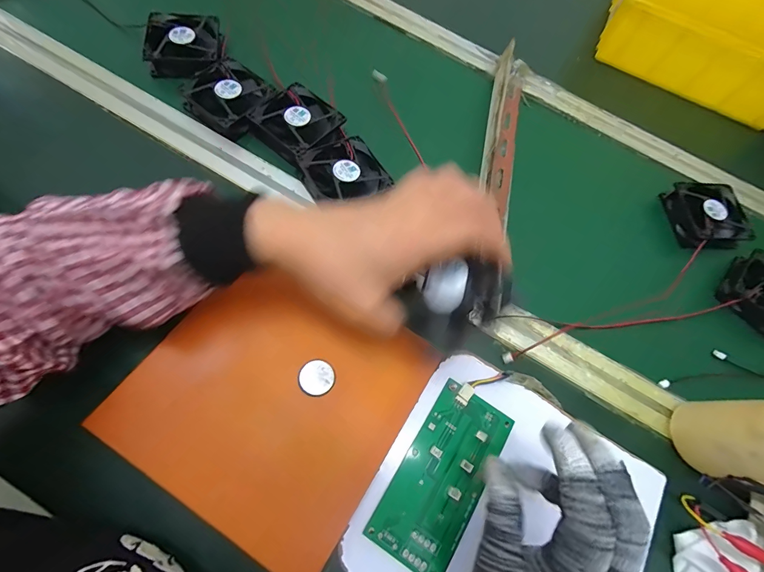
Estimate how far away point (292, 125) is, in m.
0.392
